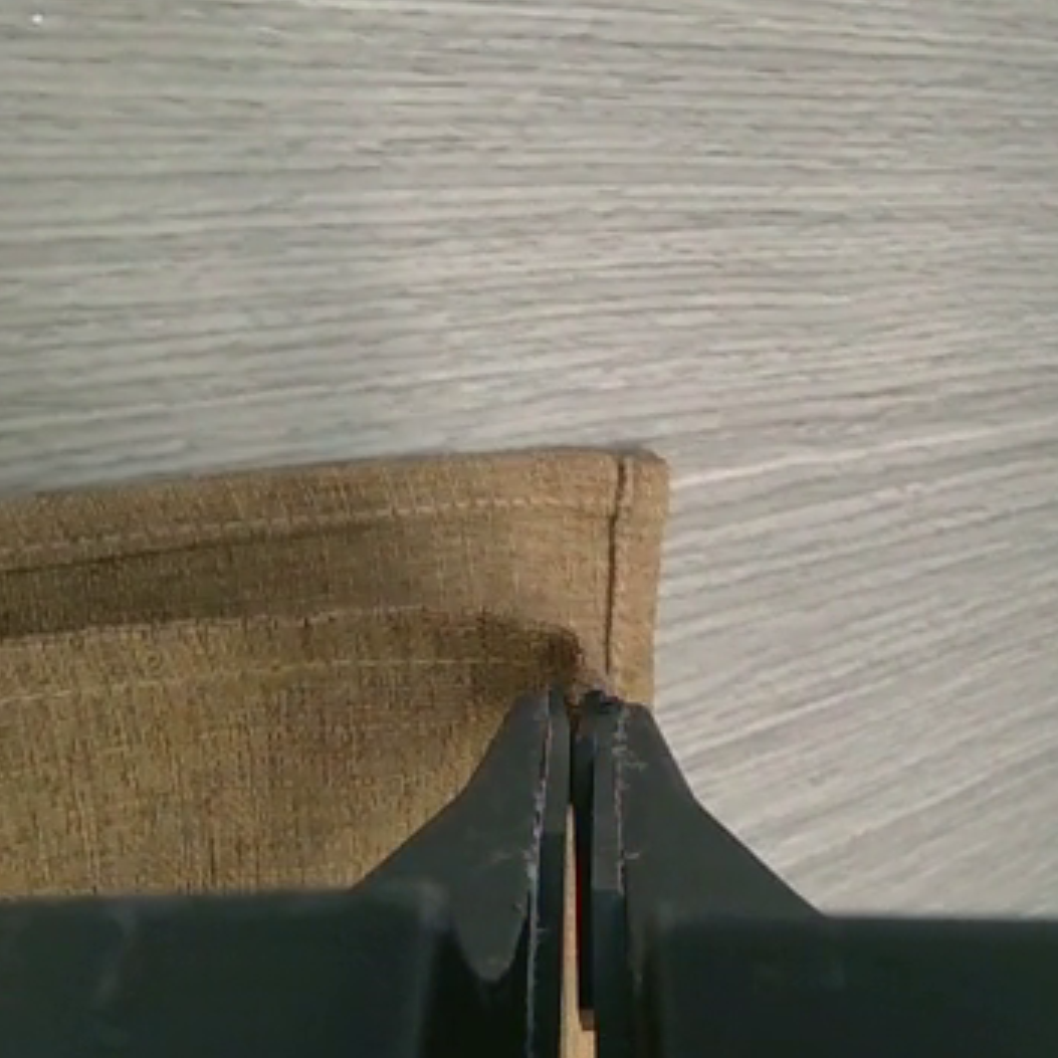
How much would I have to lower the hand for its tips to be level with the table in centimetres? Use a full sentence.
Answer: The tool tip's height over the table is 4.5 centimetres.
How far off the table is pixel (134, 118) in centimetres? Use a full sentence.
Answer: Relative to the table, the height of pixel (134, 118) is 0.0 centimetres.
